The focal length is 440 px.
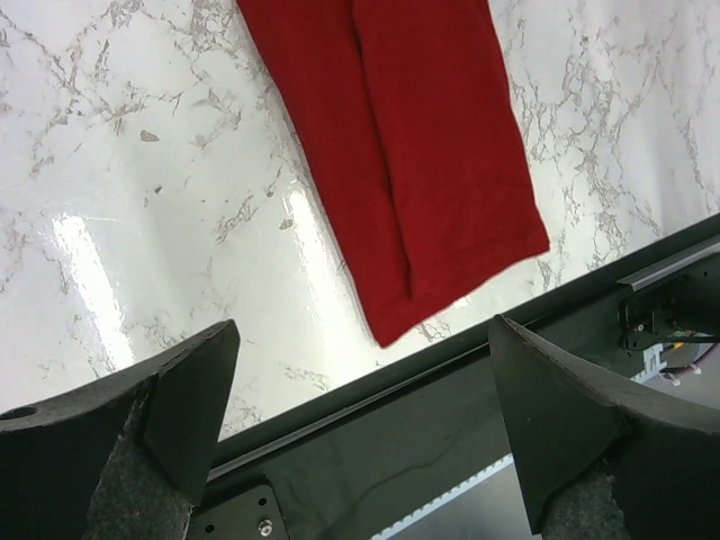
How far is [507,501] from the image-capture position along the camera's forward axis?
0.46 metres

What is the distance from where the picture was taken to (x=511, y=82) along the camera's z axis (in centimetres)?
38.9

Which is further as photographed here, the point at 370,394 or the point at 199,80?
the point at 370,394

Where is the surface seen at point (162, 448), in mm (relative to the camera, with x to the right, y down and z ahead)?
(-44, 38, 94)

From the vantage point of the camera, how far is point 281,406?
34.1 centimetres

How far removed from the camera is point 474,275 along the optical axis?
15.42 inches

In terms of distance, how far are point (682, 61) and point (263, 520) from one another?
0.62 m

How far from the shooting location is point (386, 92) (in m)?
0.32

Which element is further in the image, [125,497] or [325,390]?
[325,390]

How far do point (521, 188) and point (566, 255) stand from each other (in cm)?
10.0

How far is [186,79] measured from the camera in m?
0.28

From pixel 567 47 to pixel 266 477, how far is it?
46.2cm

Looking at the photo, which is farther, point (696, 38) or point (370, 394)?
point (696, 38)

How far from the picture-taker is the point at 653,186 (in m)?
0.49

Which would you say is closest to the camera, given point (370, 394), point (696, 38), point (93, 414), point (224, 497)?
point (93, 414)

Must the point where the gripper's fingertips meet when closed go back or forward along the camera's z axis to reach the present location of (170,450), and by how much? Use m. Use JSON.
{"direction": "back", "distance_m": 0.052}

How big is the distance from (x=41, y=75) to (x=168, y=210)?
0.10 metres

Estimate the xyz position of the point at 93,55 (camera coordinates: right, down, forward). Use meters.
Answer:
(-0.161, -0.128, 0.258)

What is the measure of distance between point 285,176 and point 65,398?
0.828ft

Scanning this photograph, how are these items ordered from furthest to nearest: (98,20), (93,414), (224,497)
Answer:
(224,497), (98,20), (93,414)

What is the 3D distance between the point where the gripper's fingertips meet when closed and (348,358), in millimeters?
217

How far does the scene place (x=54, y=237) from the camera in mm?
262

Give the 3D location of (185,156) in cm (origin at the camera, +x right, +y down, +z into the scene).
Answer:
(-11.8, -7.5, 28.7)

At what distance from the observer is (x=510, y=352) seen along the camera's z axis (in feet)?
0.41

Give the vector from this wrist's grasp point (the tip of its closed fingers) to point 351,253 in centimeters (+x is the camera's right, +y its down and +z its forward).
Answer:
(-1.0, -3.3, 19.3)

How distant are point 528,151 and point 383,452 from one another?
0.30 metres

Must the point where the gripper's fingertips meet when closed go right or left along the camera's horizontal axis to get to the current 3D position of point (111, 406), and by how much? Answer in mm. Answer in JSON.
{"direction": "left", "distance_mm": 43}
